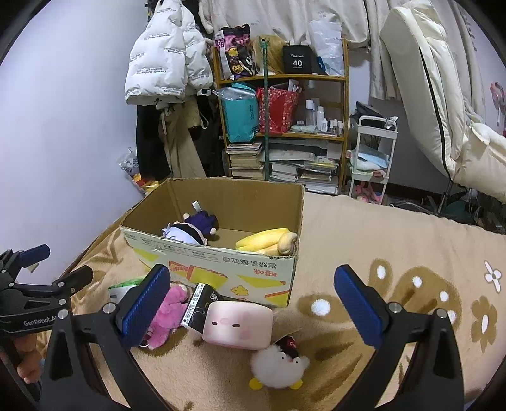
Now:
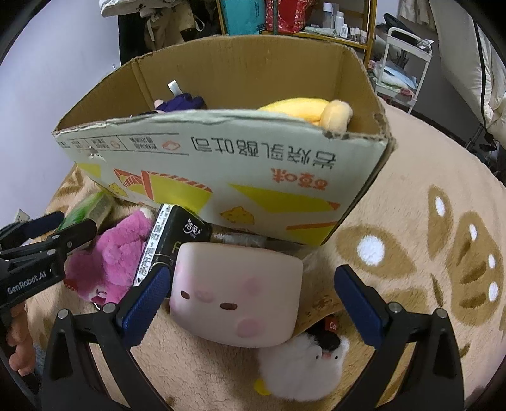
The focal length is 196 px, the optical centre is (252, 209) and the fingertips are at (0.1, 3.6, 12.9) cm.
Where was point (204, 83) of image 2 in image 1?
[216, 205]
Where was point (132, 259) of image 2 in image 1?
[177, 311]
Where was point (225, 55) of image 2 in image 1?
[231, 190]
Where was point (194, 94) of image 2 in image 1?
[209, 212]
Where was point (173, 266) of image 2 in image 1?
[205, 313]
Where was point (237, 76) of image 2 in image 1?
[238, 204]
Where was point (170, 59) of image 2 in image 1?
[195, 186]
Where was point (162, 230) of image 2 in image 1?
[199, 296]
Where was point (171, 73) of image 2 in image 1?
[194, 194]
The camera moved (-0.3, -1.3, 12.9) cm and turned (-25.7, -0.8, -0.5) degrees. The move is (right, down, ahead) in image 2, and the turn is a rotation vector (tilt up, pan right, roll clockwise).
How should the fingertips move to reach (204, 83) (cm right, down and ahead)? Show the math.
In image 1: (216, 205)
Lens distortion: too large to triangulate
Depth by eye ≈ 18.6 cm
Right of the camera ≈ -5.6 cm
Down from the camera ≈ -14.6 cm
From the fingertips = (right, down, depth) - fingertips = (-5.6, -14.6, 18.6) - (0.1, 3.6, 12.9) = (-5.7, -18.2, 5.7) cm
Between the fingers? no
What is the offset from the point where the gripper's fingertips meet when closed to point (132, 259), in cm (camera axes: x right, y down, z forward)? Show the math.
In image 1: (177, 311)
Lens distortion: too large to triangulate
Depth by eye ≈ 12.5 cm
Right of the camera ≈ -9.1 cm
Down from the camera ≈ 3.8 cm
From the fingertips = (right, down, depth) - fingertips = (-9.1, 3.8, 12.5) - (0.1, 3.6, 12.9) = (-9.2, 0.2, -0.4) cm
Between the fingers? no
